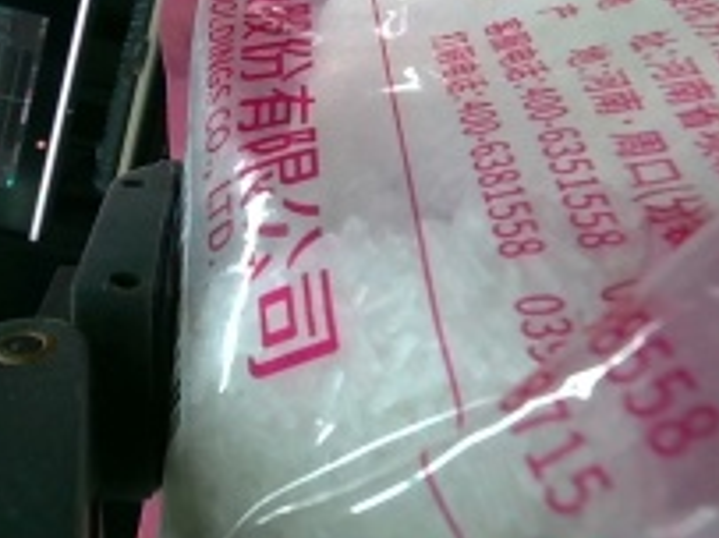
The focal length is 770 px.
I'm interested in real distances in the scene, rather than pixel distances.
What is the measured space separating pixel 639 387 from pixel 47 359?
0.056m

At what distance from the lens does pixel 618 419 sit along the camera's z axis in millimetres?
74

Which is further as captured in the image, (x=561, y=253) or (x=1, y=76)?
(x=1, y=76)

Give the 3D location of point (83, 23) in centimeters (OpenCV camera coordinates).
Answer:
(-53.9, -48.3, 141.6)

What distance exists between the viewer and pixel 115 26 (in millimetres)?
1450

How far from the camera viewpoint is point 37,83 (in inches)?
55.79

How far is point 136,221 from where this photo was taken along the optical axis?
0.104 meters

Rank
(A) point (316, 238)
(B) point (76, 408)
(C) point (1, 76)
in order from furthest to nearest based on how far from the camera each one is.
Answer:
(C) point (1, 76) > (A) point (316, 238) > (B) point (76, 408)

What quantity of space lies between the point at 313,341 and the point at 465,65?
49 millimetres

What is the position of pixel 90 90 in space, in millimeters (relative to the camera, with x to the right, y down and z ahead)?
(-538, -359, 1461)

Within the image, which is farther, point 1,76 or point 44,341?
point 1,76

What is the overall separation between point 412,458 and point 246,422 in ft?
0.058

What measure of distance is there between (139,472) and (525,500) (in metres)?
0.039

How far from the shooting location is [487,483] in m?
0.074

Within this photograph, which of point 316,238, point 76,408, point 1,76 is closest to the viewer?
point 76,408

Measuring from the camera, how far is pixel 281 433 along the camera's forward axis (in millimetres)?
80

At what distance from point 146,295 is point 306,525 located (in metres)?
0.030

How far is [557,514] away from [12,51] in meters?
1.558

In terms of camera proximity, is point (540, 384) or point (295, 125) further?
point (295, 125)

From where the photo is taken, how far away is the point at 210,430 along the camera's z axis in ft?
0.267

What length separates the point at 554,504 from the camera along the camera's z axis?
0.236 feet

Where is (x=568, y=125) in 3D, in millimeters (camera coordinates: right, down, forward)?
(24, -17, 96)

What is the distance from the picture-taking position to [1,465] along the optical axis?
0.193 feet
